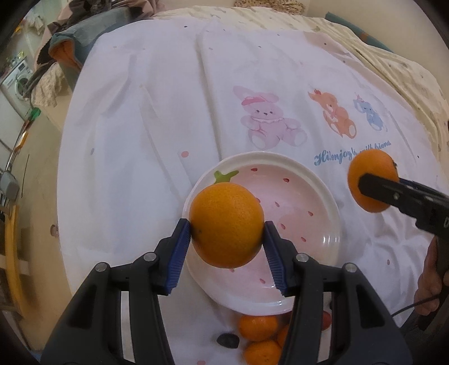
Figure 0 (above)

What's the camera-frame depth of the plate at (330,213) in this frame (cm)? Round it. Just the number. 20
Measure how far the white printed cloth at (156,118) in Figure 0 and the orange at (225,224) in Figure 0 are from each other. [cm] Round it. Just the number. 22
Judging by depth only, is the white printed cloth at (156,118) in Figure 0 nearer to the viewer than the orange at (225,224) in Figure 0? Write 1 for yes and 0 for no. 0
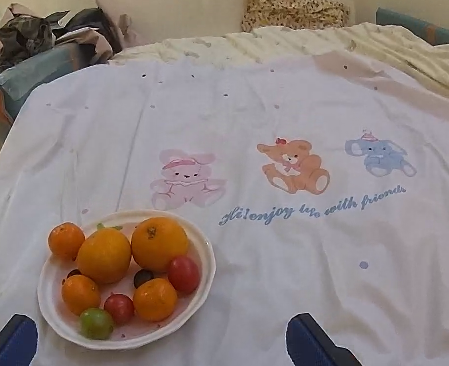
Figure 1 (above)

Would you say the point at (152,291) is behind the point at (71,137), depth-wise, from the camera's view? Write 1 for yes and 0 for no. 0
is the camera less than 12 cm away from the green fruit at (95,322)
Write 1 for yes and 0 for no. 0
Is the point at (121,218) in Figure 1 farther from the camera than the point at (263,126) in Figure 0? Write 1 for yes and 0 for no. 1
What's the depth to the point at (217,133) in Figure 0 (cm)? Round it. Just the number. 25
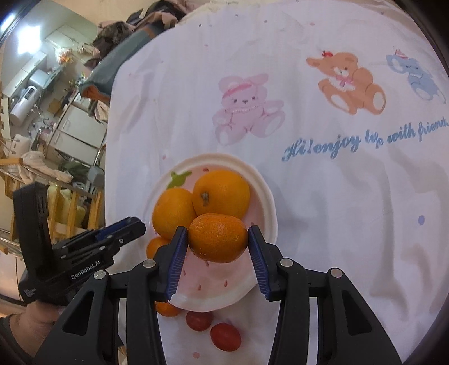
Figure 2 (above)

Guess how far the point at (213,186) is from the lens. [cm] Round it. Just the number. 17
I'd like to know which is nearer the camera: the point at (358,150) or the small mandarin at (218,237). small mandarin at (218,237)
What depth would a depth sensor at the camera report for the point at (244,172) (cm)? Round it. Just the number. 19
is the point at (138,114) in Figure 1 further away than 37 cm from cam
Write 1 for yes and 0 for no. 1
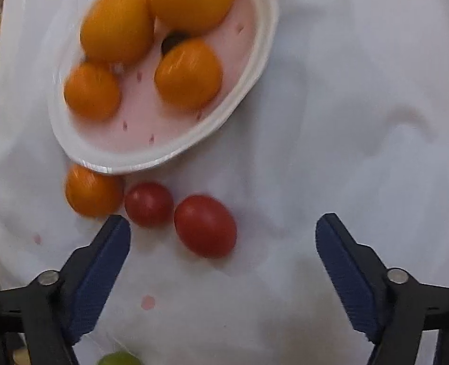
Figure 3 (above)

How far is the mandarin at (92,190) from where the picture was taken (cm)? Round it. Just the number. 18
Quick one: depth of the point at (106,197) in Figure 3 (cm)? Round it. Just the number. 18
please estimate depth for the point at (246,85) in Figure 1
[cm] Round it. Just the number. 73
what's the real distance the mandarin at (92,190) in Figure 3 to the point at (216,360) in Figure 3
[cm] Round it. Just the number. 13
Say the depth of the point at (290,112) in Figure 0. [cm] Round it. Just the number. 29
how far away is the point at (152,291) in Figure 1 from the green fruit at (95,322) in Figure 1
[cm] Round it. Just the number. 6
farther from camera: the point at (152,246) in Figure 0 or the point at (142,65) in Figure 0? point at (142,65) in Figure 0
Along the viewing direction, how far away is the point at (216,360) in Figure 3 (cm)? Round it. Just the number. 15
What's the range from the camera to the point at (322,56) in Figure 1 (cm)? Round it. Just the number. 82
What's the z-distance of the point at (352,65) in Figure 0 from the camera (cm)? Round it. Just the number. 44
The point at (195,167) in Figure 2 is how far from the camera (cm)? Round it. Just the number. 24
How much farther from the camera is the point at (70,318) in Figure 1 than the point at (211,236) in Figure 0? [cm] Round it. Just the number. 15
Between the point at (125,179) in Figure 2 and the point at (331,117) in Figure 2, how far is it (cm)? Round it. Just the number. 35
